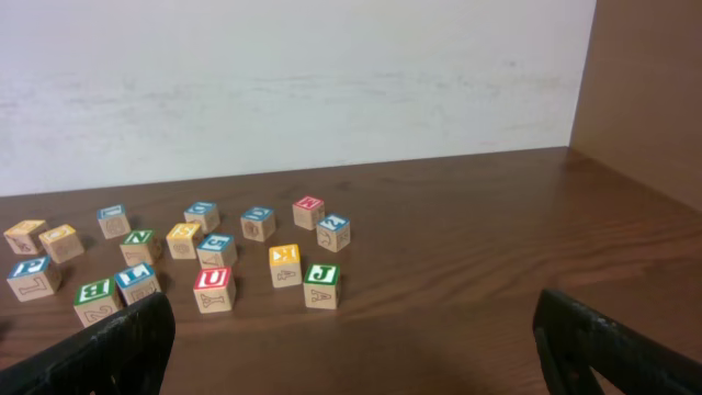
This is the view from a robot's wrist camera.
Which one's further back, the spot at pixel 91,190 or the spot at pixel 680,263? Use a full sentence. Of the pair the spot at pixel 91,190 and the spot at pixel 680,263, the one farther out is the spot at pixel 91,190.
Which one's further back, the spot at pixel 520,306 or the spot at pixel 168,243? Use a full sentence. Of the pair the spot at pixel 520,306 and the spot at pixel 168,243, the one farther out is the spot at pixel 168,243.
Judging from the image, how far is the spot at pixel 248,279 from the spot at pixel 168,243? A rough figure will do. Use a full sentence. The spot at pixel 168,243 lies at a distance from the spot at pixel 248,279 of about 107 mm.
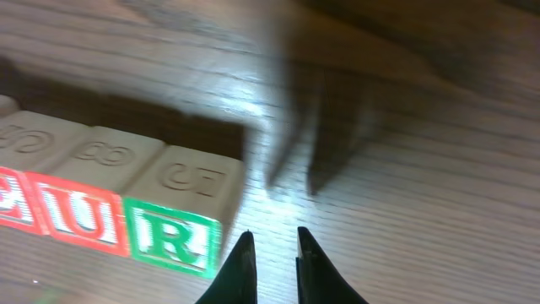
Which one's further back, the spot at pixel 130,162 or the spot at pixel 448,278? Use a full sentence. Of the pair the spot at pixel 130,162 and the spot at pixel 448,278, the one farther out is the spot at pixel 448,278.
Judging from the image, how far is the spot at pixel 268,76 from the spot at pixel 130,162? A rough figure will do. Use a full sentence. The spot at pixel 130,162 lies at a distance from the spot at pixel 268,76 of about 53 mm.
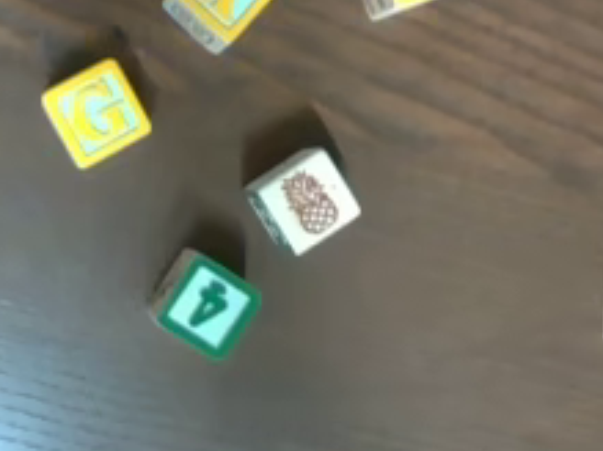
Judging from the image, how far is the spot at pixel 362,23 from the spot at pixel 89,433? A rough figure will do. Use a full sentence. The spot at pixel 89,433 lies at a distance from the spot at pixel 362,23 of about 197 mm.
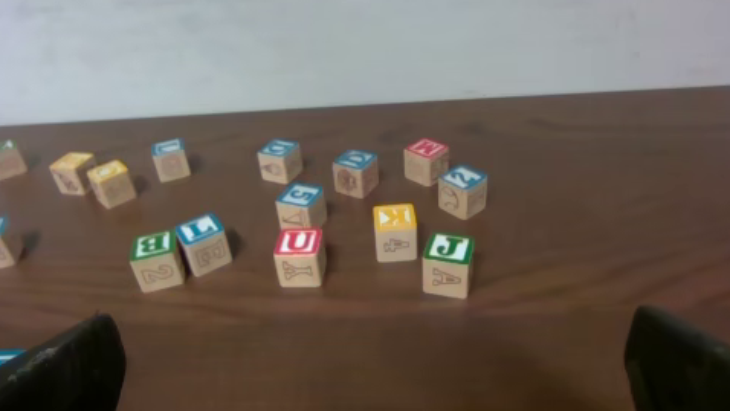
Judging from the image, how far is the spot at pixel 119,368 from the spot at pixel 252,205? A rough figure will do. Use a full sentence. The spot at pixel 252,205 lies at a distance from the spot at pixel 119,368 of about 359 mm.
